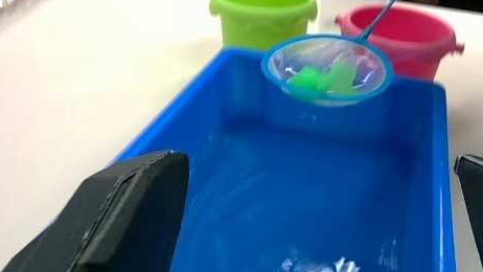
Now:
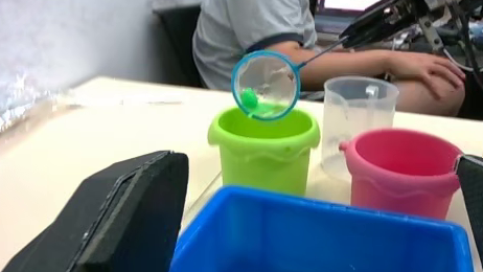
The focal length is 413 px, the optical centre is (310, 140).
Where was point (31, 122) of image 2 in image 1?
[31, 0]
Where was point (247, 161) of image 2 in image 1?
[247, 30]
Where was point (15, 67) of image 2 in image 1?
out of view
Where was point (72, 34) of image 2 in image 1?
out of view
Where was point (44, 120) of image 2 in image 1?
out of view
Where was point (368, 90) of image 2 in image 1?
out of view
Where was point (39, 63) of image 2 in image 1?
out of view
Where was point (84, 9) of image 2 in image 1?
out of view
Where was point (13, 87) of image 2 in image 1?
out of view
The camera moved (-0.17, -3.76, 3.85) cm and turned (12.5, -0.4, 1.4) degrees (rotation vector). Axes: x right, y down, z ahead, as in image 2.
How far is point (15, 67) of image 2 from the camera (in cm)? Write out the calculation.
Same point in image 1: out of view, so can't triangulate
Estimated depth ≈ 71.5 cm
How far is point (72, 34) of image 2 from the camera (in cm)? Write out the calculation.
Same point in image 1: out of view, so can't triangulate
Estimated depth ≈ 84.7 cm
